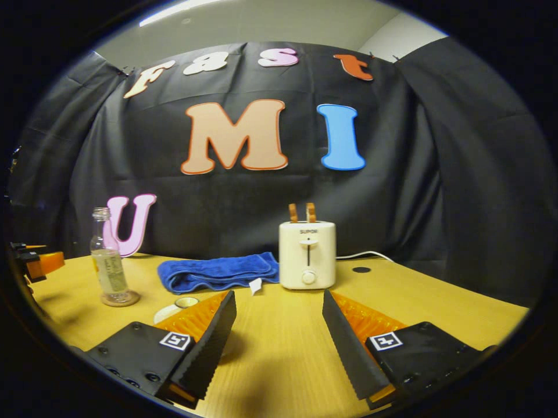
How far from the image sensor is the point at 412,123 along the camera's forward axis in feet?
2.006

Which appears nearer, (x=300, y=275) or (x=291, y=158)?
(x=300, y=275)

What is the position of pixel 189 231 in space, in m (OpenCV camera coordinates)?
(-0.354, 0.101, 0.673)

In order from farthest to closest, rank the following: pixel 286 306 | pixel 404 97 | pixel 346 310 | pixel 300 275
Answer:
pixel 404 97, pixel 300 275, pixel 286 306, pixel 346 310

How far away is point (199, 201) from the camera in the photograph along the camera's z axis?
26.01 inches

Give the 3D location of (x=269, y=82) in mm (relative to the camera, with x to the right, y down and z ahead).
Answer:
(-45, -613, 624)

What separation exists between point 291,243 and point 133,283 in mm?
441

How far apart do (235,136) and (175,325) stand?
66.5 centimetres

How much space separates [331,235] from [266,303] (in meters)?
0.224

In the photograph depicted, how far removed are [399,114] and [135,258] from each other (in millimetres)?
1347

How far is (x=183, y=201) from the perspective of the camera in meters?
0.659

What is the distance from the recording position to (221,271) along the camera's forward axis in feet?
1.529

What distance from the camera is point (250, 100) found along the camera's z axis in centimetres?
61.8

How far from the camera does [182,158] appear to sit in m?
0.638

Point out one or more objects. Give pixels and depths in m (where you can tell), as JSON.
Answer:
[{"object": "teacup", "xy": [184, 302]}, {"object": "folded blue towel", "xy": [220, 271], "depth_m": 0.464}, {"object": "bottle", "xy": [109, 267]}, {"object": "wooden table", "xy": [283, 348], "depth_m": 0.188}, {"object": "white toaster", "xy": [307, 255], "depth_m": 0.404}]

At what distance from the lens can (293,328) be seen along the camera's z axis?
0.245 metres

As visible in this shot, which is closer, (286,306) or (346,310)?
(346,310)

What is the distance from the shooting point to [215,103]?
60.3cm
